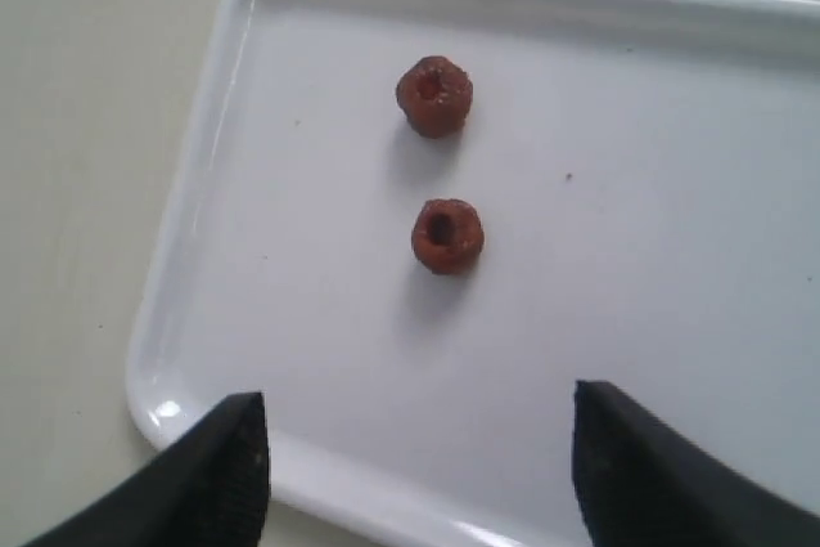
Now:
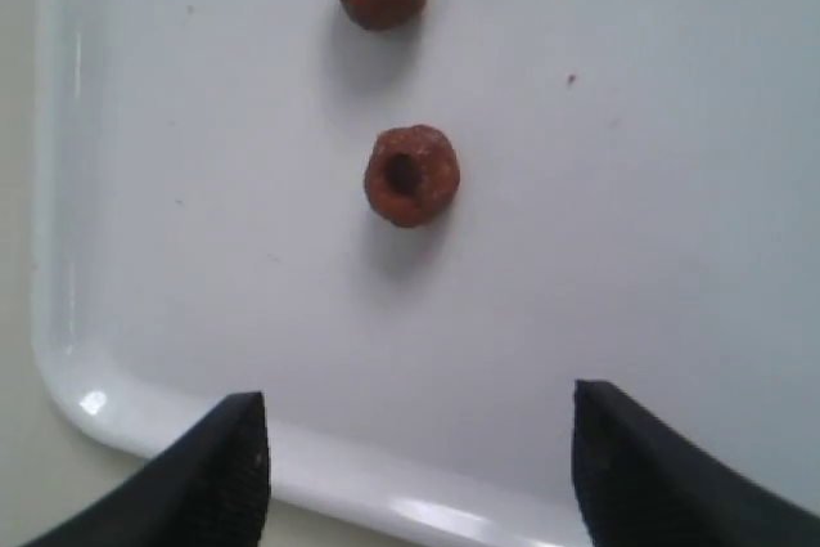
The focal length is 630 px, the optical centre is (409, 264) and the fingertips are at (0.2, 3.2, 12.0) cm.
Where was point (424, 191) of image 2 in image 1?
[457, 241]
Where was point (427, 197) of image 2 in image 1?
[458, 245]
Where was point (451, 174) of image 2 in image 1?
[478, 233]
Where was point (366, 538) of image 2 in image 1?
out of view
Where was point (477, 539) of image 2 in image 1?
out of view
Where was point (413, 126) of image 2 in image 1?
[451, 199]
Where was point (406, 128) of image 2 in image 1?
[446, 199]
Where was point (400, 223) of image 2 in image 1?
[436, 268]
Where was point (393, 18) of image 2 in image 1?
[443, 129]
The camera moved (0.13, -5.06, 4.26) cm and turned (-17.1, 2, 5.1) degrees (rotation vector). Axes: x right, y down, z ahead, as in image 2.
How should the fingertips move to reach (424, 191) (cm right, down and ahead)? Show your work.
In image 1: (457, 241)
Lens distortion: small
Without the rotation = (457, 241) rotated by (17.1, -2, -5.1) degrees = (426, 42)
Shift in y = 42 − 191 = -149 px
Pixels from centre = 42 − 264 = -222 px
Depth = (focal length × move down − pixels from centre × move ahead) / shift = (630 × (-5.06) − (-222) × 4.26) / (-149) = (-3187.8 − (-945.72)) / (-149) = -2242.08 / (-149) = 15.0 cm
Right of the camera = (x − centre x) × depth / focal length = (424 − 409) × 15.0 / 630 = 0.4 cm
Down from the camera = (y − centre y) × depth / focal length = (191 − 264) × 15.0 / 630 = -1.7 cm
Offset = (right, down, depth) − fingertips = (0.4, -1.7, 15.0) − (0.2, 3.2, 12.0) = (0.2, -4.9, 3.0) cm
Between the fingers? no
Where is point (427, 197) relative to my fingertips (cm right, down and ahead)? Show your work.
In image 1: (458, 245)
Lens distortion: small
Without the rotation = (458, 245) rotated by (17.1, -2, -5.1) degrees = (427, 46)
Shift in y = 46 − 197 = -151 px
Pixels from centre = 46 − 264 = -218 px
Depth = (focal length × move down − pixels from centre × move ahead) / shift = (630 × (-5.06) − (-218) × 4.26) / (-151) = (-3187.8 − (-928.68)) / (-151) = -2259.12 / (-151) = 15.0 cm
Right of the camera = (x − centre x) × depth / focal length = (427 − 409) × 15.0 / 630 = 0.4 cm
Down from the camera = (y − centre y) × depth / focal length = (197 − 264) × 15.0 / 630 = -1.6 cm
Offset = (right, down, depth) − fingertips = (0.4, -1.6, 15.0) − (0.2, 3.2, 12.0) = (0.2, -4.8, 3.0) cm
Between the fingers? no
